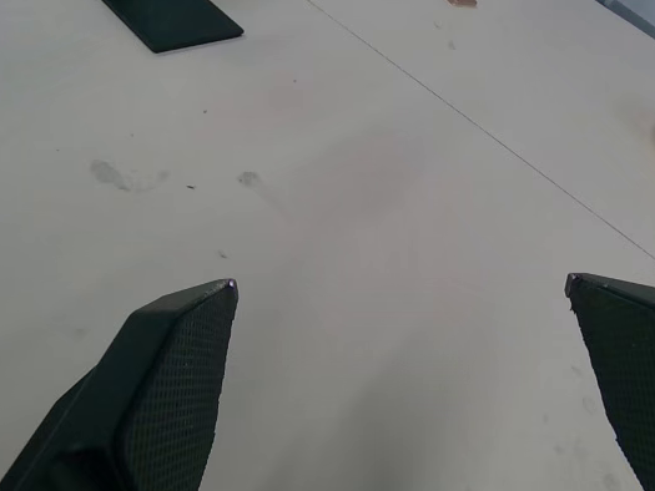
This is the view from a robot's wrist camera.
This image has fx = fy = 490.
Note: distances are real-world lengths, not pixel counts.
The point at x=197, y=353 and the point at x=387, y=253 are 13.5 cm apart.
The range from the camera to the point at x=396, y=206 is 22.8 cm.
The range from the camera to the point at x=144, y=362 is 6.7 cm.
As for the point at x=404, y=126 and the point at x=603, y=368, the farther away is the point at x=404, y=126.
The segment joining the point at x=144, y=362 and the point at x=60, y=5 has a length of 24.5 cm.
